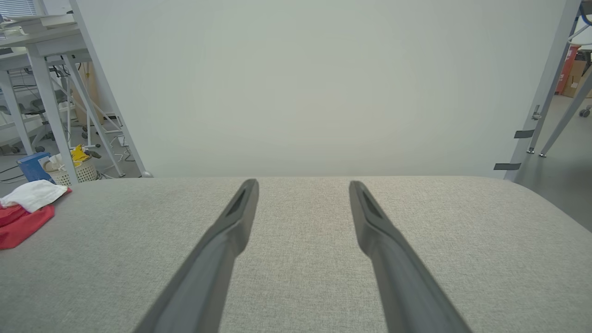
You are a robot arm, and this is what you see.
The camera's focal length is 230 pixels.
distant one of the spot at pixel (170,254), the spot at pixel (259,114): The spot at pixel (259,114).
the spot at pixel (143,84) distance to camera: 67.8 cm.
viewer distance to the spot at pixel (132,236): 33.8 cm.
nearer of the spot at pixel (268,170) and the spot at pixel (67,308): The spot at pixel (67,308).
distance the spot at pixel (259,114) to the spot at pixel (268,170): 18.4 cm.
3D dist the spot at pixel (170,254) to the spot at pixel (487,113): 72.6 cm.
